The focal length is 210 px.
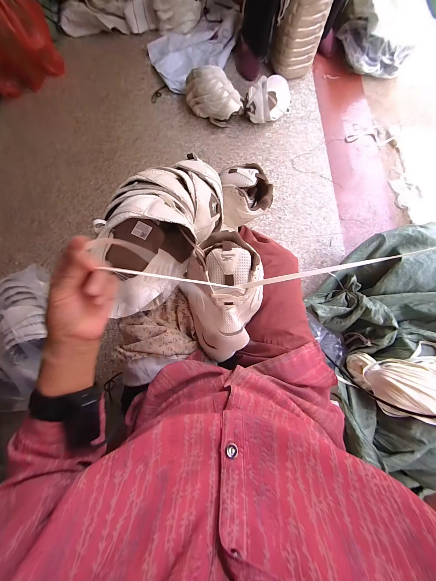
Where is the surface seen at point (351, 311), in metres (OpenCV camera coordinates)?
(0.403, 0.063, 0.630)

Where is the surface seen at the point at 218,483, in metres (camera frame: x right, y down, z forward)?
(0.000, 0.184, 0.199)

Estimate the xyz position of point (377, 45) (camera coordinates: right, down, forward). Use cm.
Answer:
(68.6, -105.5, 89.5)

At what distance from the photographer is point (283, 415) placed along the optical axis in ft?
0.905

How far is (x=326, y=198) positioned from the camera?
87.7 cm

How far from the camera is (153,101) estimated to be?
100.5 centimetres

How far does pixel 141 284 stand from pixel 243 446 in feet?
0.928

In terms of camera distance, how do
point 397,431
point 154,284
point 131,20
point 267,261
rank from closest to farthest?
point 154,284 < point 267,261 < point 397,431 < point 131,20

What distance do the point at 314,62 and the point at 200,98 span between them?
61.8 cm

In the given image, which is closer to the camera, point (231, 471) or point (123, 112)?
point (231, 471)

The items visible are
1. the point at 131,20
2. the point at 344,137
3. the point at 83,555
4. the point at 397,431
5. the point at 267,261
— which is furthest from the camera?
the point at 131,20

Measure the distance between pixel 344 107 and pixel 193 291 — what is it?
1211 millimetres

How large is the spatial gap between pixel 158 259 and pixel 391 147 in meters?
1.188

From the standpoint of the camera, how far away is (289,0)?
76.3 cm

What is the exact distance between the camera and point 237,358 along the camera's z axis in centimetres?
41.6

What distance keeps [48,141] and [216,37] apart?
944 mm

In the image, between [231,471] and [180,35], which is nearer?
[231,471]

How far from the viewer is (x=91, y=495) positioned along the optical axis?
18.4cm

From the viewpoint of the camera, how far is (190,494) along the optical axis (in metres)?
0.189

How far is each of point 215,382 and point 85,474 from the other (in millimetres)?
192

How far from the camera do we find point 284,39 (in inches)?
33.84

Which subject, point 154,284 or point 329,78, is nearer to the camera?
point 154,284

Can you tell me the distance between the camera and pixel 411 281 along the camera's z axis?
611 mm
